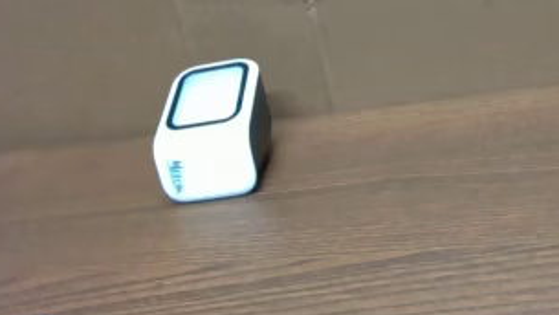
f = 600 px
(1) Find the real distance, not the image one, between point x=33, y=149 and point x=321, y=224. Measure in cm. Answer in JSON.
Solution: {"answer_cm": 48.2}
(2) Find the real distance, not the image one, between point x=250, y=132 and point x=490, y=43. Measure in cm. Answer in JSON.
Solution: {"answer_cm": 25.8}
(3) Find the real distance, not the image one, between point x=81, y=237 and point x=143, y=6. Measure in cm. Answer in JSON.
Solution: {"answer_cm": 26.2}
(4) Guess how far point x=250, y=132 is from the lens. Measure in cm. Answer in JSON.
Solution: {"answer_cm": 53.1}
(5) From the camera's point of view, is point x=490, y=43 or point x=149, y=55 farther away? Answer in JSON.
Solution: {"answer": "point x=149, y=55"}
